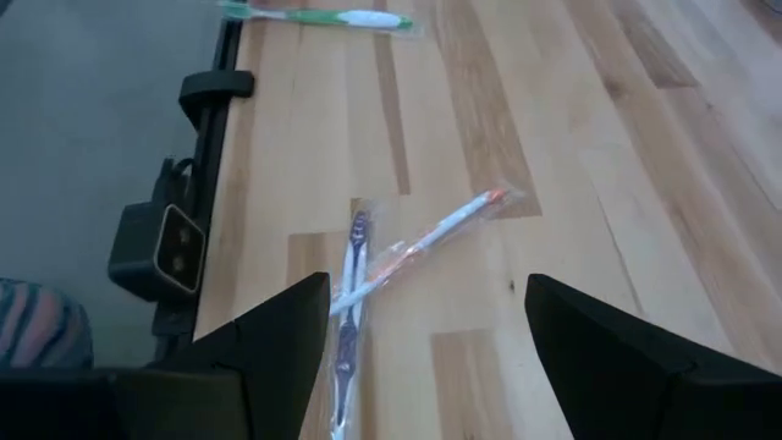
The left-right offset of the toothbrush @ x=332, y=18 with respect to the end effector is 6.8 centimeters to the left.
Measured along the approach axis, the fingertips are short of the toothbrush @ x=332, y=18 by 33.2 centimeters.
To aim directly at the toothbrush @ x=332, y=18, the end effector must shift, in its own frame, up.
